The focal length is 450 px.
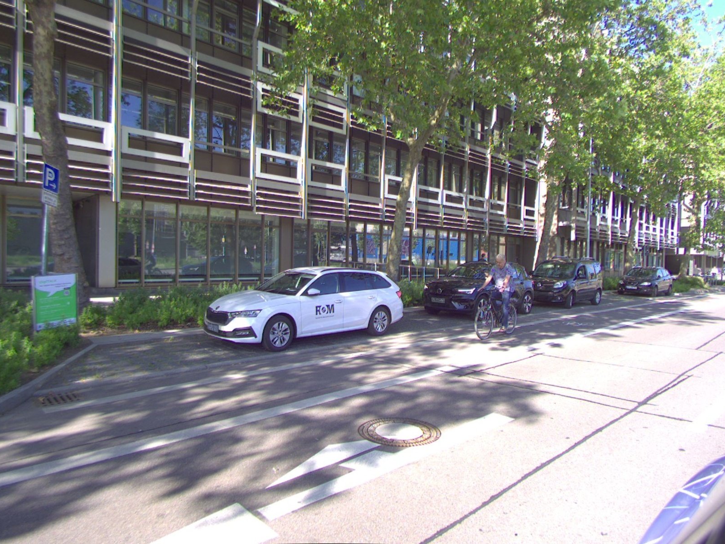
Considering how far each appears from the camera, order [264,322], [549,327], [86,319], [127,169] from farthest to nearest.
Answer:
[127,169] > [549,327] > [86,319] > [264,322]

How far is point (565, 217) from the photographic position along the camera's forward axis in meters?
34.3

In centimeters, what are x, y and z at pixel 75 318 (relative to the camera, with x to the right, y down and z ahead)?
(-555, 86, 837)

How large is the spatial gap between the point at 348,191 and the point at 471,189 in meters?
12.5

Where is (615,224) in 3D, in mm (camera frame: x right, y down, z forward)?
(22549, -4088, 41813)

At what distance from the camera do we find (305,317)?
8.47m

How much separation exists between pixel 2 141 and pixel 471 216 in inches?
984

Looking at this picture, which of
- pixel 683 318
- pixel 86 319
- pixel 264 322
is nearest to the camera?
pixel 264 322

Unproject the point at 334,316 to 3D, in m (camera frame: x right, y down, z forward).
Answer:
(-0.57, 0.86, 9.00)

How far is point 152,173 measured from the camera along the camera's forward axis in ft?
50.6

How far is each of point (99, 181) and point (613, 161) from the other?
25.2 metres

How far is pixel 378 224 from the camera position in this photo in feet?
81.6

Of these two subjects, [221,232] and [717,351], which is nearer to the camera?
[717,351]

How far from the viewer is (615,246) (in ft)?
134

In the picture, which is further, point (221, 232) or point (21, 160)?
point (221, 232)

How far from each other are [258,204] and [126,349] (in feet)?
34.2

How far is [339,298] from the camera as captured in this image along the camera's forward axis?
9119mm

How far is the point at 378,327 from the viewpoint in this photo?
32.7 ft

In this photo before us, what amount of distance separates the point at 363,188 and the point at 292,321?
1539cm

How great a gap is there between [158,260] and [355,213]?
11.1 m

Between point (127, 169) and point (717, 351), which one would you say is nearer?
point (717, 351)

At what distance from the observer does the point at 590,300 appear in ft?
65.0

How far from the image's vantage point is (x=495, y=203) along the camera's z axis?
32096 mm
